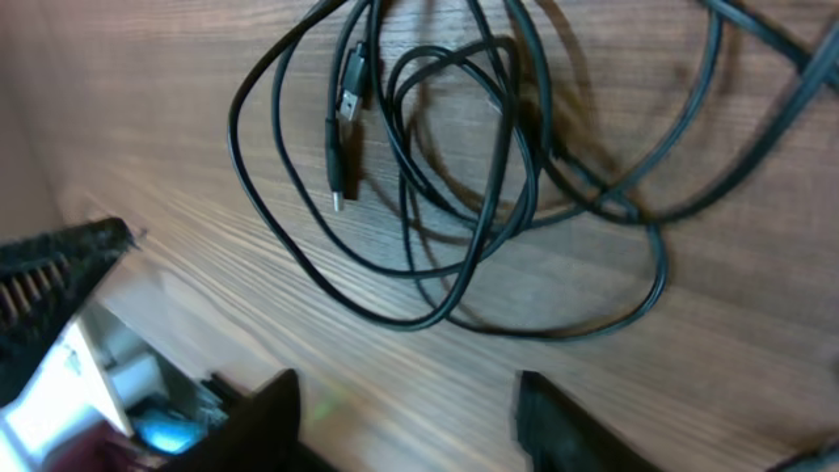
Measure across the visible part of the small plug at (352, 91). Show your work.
True span ~ 3.7 cm
Edge pixels: (348, 120), (360, 42)
Span in the image = sqrt((360 - 348)**2 + (120 - 42)**2) = 79 px
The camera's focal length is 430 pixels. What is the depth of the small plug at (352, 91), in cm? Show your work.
Distance = focal length * true span / span in the image = 430 * 3.7 / 79 = 20.1 cm
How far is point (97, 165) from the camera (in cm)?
47.4
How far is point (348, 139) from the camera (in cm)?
21.8
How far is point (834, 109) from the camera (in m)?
0.108
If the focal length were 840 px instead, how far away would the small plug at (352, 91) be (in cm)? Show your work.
Distance = focal length * true span / span in the image = 840 * 3.7 / 79 = 39.3 cm
